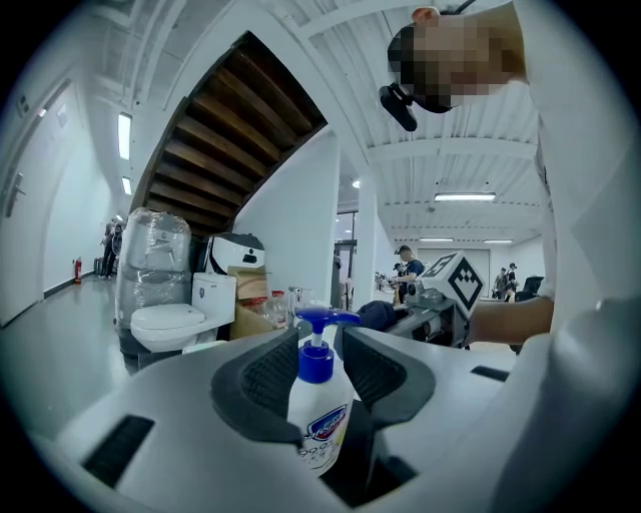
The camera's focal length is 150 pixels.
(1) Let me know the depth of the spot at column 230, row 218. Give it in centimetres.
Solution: I'd estimate 202.7 centimetres.
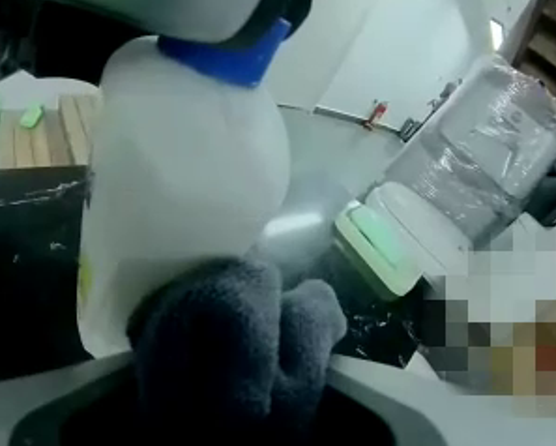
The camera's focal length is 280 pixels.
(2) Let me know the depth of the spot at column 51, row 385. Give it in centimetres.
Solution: I'd estimate 5.5 centimetres.
